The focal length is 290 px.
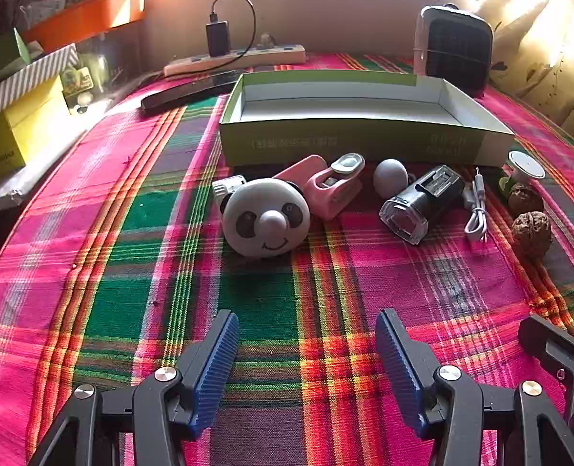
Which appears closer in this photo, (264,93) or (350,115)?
(350,115)

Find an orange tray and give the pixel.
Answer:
(87, 17)

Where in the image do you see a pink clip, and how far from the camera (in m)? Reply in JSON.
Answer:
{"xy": [331, 184], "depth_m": 0.164}

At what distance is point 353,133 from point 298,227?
8.8 cm

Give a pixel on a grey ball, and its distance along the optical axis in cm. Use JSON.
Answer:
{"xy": [390, 177], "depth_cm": 16.4}

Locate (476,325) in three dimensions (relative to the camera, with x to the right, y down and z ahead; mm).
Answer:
(89, 44, 113)

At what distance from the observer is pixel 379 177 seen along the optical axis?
16.9 cm

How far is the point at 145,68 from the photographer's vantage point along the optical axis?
56.2cm

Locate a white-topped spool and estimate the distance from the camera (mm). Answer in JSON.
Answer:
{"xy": [523, 166], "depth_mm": 158}

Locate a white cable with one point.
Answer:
(478, 208)

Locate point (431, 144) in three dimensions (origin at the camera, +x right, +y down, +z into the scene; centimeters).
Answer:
(10.6, -6.7, 19.3)

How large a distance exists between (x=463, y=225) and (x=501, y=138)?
10.0 centimetres

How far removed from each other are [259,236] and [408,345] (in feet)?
0.28

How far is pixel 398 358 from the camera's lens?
82mm

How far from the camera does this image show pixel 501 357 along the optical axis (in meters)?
0.10

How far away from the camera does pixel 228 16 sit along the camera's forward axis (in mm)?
506

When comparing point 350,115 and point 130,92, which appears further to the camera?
point 130,92

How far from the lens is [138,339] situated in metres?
0.12

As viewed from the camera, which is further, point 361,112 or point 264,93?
point 264,93

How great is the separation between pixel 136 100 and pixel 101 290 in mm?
358

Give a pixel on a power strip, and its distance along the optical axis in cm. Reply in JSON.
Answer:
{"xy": [235, 58], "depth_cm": 43.7}

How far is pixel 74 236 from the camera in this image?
17.3cm

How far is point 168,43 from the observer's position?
538 mm
